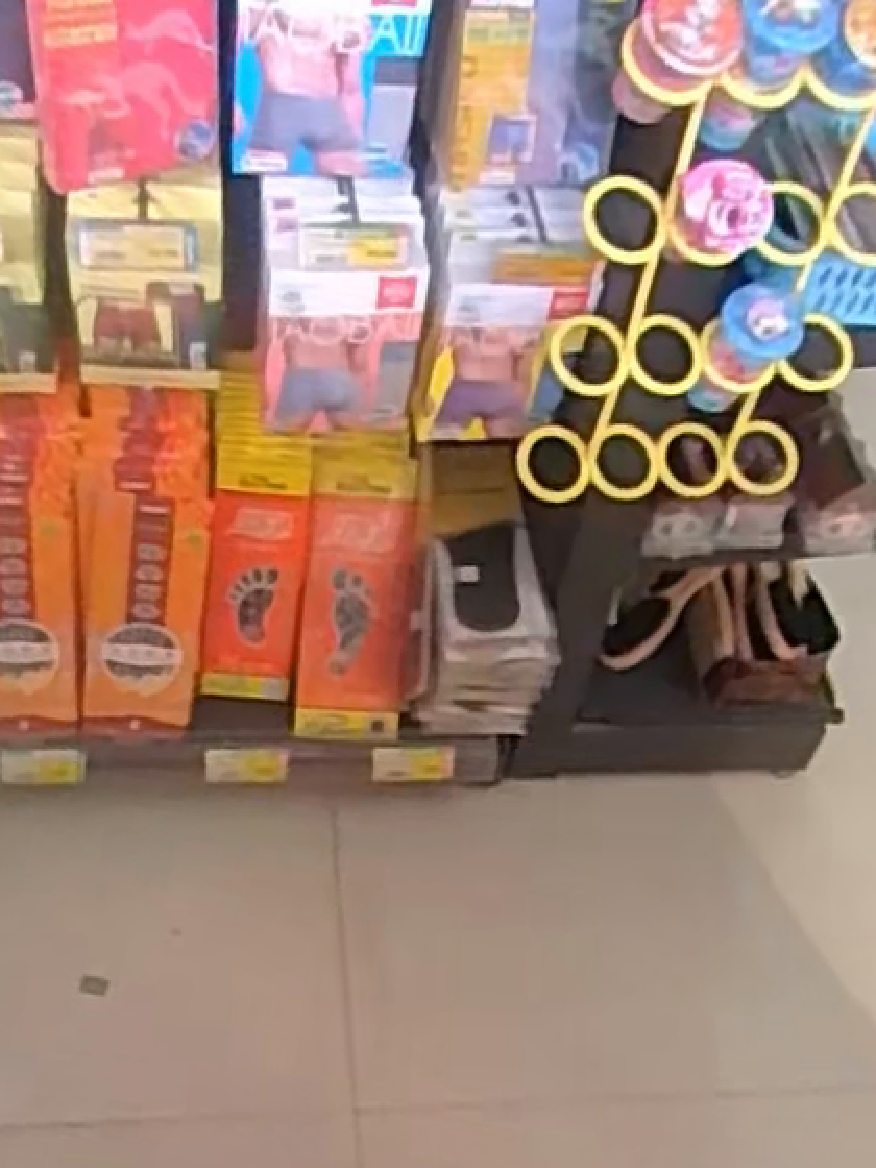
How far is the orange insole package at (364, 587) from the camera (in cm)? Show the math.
Endpoints: (375, 432), (344, 740)
True span: about 33.0 cm
Span in the image = sqrt((375 - 344)^2 + (740 - 432)^2) = 310 px
Focal length: about 1360 px
Distance = focal length * true span / span in the image = 1360 * 33.0 / 310 = 144.8 cm
